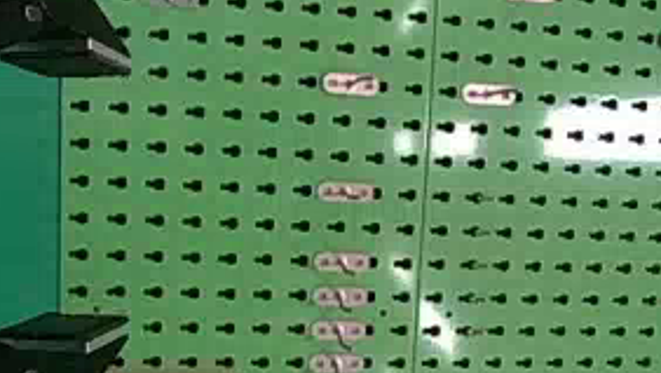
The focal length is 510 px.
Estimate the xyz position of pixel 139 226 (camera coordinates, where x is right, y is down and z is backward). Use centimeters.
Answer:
(-28.9, 6.1, -77.3)

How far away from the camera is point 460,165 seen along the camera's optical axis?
0.806 meters

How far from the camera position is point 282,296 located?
2.626 feet

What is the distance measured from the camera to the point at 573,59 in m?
0.807

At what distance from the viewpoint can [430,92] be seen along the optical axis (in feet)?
2.598

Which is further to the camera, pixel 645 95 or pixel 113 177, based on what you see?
pixel 645 95

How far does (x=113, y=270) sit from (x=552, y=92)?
74.4 cm

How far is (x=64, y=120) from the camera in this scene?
753mm

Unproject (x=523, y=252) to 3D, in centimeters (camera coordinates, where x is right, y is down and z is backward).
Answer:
(32.0, 10.9, -82.5)

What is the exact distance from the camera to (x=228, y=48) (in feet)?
2.501

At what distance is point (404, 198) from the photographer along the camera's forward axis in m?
0.812

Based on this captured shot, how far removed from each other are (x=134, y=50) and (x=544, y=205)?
2.247 feet

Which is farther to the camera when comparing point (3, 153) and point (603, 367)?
point (603, 367)

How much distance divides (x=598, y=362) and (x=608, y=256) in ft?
0.609

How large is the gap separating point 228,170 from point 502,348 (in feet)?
1.764

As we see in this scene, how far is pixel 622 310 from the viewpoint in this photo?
848 mm

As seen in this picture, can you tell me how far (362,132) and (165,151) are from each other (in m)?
0.301

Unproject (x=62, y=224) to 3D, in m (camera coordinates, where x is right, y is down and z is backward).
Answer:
(-0.401, 0.056, -0.765)

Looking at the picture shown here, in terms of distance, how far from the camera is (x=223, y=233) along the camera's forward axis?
0.784 m

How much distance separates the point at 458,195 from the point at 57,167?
61.4 centimetres

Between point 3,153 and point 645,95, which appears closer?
point 3,153
